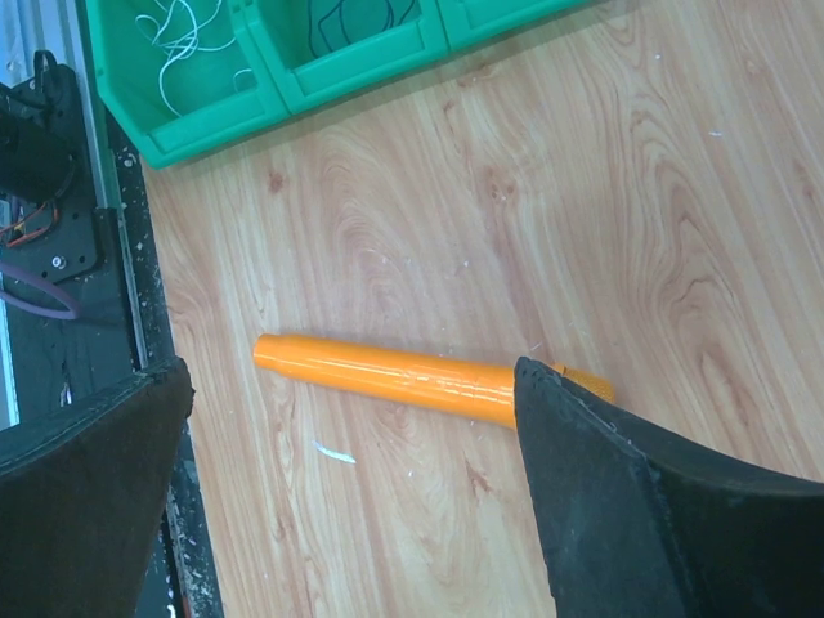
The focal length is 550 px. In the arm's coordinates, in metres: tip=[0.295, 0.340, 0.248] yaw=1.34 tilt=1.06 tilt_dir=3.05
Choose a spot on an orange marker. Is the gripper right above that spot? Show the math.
Orange marker: at (458, 386)
Where the gripper would land: (439, 386)
Error right in the image: about 0.011 m
Error up in the image: about 0.001 m
Image right, in the arm's axes = (cos(yaw), sin(yaw)) = (cos(1.34), sin(1.34)) = (0.229, 0.973)
Image up, in the arm's axes = (-sin(yaw), cos(yaw)) = (-0.973, 0.229)
Move = error right * image right + error up * image up = 0.011 * (0.229, 0.973) + 0.001 * (-0.973, 0.229) = (0.002, 0.011) m
New position = tip + move = (0.295, 0.340) + (0.002, 0.011) = (0.297, 0.351) m
Distance to move = sqrt(0.002^2 + 0.011^2) = 0.011 m
Lined up (within 0.02 m)? 0.011 < 0.02, so yes
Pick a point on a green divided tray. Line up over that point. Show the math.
Green divided tray: at (219, 84)
Where the gripper would land: (439, 386)
Error right in the image: about -0.180 m
Error up in the image: about 0.249 m
Image right, in the arm's axes = (cos(yaw), sin(yaw)) = (cos(1.34), sin(1.34)) = (0.229, 0.973)
Image up, in the arm's axes = (-sin(yaw), cos(yaw)) = (-0.973, 0.229)
Move = error right * image right + error up * image up = -0.180 * (0.229, 0.973) + 0.249 * (-0.973, 0.229) = (-0.283, -0.118) m
New position = tip + move = (0.295, 0.340) + (-0.283, -0.118) = (0.012, 0.222) m
Distance to move = sqrt((-0.283)^2 + (-0.118)^2) = 0.307 m
Already lined up (within 0.02 m)? 0.307 >= 0.02, so no
